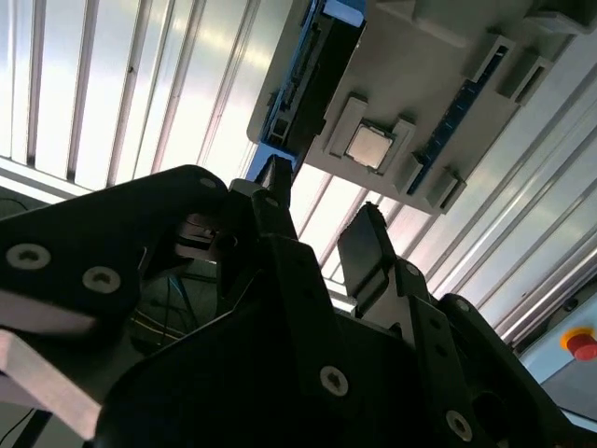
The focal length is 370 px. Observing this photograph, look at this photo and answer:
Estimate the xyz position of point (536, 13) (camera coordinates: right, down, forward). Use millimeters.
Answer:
(180, -156, 273)

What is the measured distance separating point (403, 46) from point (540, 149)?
167mm

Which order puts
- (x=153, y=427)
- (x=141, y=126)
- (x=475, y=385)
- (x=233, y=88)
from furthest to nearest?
(x=141, y=126), (x=233, y=88), (x=475, y=385), (x=153, y=427)

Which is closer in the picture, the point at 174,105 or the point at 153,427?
the point at 153,427

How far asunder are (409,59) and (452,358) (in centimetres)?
27.7

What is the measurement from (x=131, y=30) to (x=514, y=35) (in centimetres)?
31.0

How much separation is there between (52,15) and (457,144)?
1.189ft

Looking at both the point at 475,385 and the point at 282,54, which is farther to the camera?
the point at 282,54

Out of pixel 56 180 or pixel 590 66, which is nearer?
pixel 590 66

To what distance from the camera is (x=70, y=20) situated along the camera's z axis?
30.2 cm

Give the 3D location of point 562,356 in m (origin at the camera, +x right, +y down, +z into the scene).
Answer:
(0.309, 0.155, 0.424)

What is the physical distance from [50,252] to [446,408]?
3.10 inches

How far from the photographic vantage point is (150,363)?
0.061 metres

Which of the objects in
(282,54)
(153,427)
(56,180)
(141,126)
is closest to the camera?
(153,427)

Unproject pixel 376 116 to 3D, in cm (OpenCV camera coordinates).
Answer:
(7.0, -9.3, 32.4)

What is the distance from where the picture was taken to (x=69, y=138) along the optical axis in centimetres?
35.6

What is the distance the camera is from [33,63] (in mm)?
322

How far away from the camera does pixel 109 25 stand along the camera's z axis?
30.4cm

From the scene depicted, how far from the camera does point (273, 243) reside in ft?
0.299

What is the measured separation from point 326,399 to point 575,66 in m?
0.369

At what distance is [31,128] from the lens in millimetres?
354

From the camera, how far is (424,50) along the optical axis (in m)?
0.296

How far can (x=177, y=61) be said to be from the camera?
0.316 meters
